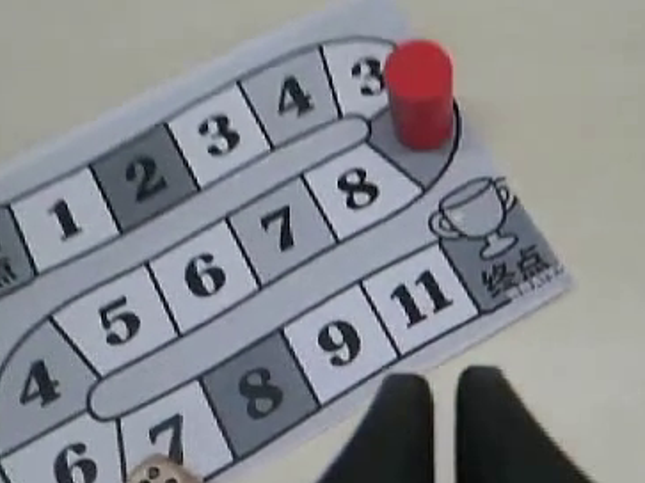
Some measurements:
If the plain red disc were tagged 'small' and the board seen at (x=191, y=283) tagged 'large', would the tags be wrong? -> no
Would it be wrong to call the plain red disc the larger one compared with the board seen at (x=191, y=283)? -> yes
